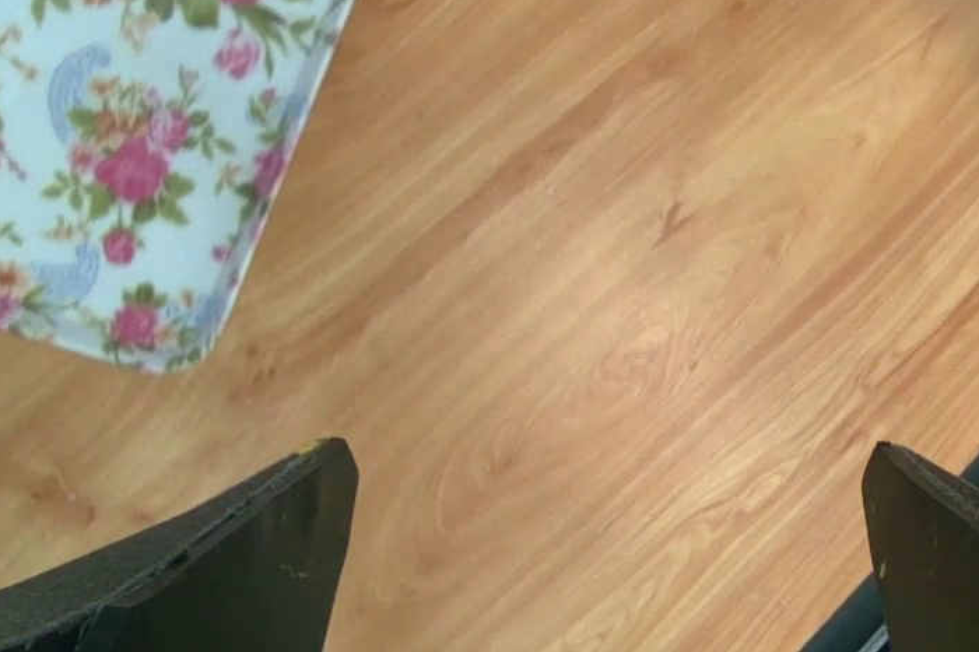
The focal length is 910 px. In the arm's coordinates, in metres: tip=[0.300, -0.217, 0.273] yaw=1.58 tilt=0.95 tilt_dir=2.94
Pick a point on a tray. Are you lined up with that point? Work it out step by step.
Tray: at (0, 69)
Where the gripper would land if it went straight down: (446, 416)
Offset right in the image ≈ -0.173 m
Offset up in the image ≈ 0.133 m
Image right, in the arm's axes = (cos(yaw), sin(yaw)) = (cos(1.58), sin(1.58)) = (-0.009, 1.000)
Image up, in the arm's axes = (-sin(yaw), cos(yaw)) = (-1.000, -0.009)
Move = offset right × image right + offset up × image up = -0.173 × (-0.009, 1.000) + 0.133 × (-1.000, -0.009) = (-0.131, -0.174) m
Goal = tip + move = (0.300, -0.217) + (-0.131, -0.174) = (0.169, -0.391) m
Length of the move = √((-0.131)² + (-0.174)²) = 0.218 m
Lined up (within 0.02 m)? 0.218 ≥ 0.02, so no
